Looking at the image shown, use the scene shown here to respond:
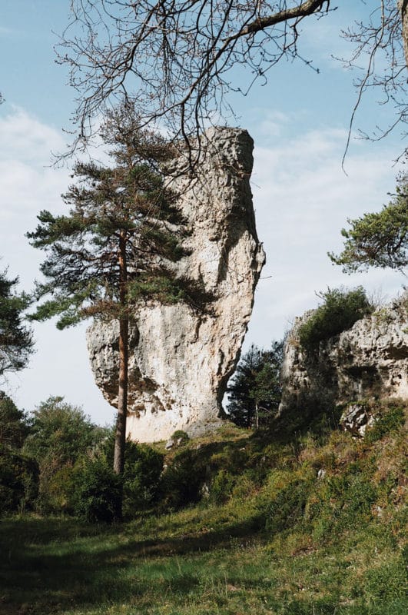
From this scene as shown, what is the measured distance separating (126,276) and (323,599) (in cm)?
1322

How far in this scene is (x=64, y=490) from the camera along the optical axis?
19188 mm

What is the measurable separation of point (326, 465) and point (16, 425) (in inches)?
650

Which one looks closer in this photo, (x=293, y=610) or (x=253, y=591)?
(x=293, y=610)

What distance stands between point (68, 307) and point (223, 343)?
10210 mm

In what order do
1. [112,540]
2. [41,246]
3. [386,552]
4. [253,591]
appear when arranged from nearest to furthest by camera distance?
[253,591]
[386,552]
[112,540]
[41,246]

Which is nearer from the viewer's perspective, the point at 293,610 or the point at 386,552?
the point at 293,610

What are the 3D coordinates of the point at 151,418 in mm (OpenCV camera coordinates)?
(-2610, 5546, 27484)

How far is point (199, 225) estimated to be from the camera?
85.1 feet

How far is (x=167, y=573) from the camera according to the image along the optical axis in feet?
28.0

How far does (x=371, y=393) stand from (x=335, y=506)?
15.0 ft

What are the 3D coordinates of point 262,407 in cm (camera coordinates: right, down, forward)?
(312, 535, 2936)

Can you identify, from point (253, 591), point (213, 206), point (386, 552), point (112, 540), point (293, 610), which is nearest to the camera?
point (293, 610)

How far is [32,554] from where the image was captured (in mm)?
11500

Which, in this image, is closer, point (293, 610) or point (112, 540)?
point (293, 610)

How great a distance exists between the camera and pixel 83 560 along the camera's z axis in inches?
427

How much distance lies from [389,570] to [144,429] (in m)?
21.8

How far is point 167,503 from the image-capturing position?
1705cm

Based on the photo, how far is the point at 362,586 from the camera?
6.50 metres

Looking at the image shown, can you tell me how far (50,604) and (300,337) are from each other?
1154 centimetres

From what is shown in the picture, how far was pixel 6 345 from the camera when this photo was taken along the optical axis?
1955 cm

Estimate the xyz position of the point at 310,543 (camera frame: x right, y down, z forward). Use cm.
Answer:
(203, 448, 1046)

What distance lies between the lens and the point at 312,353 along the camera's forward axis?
674 inches
